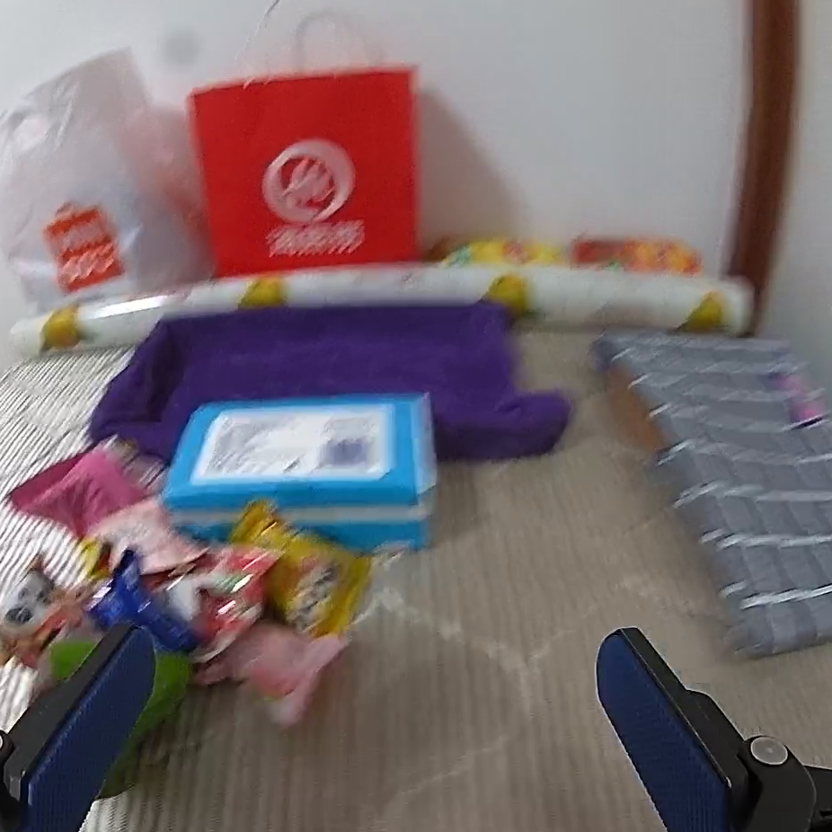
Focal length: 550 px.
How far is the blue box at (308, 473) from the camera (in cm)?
32.8
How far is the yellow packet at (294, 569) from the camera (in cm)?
29.8
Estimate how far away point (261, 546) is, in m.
0.29
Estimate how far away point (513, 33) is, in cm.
48.3
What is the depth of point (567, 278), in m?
0.53
